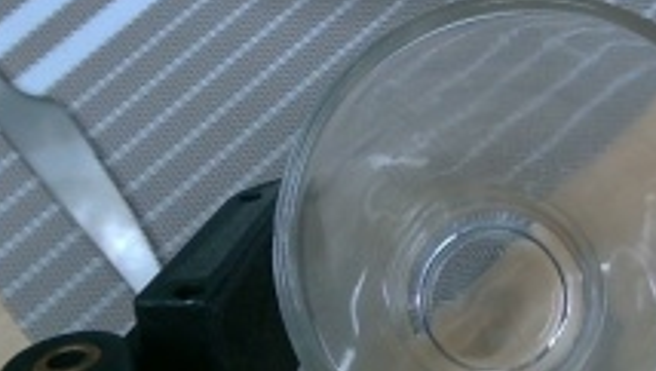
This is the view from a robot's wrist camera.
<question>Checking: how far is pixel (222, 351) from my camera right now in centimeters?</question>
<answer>roughly 7.5 cm</answer>
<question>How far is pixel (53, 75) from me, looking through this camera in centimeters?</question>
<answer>roughly 26.4 cm</answer>
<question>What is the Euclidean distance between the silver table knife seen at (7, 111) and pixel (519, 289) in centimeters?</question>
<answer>roughly 19.1 cm</answer>
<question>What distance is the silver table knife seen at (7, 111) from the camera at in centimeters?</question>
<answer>roughly 26.2 cm</answer>
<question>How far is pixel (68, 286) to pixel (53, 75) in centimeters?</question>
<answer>roughly 7.7 cm</answer>
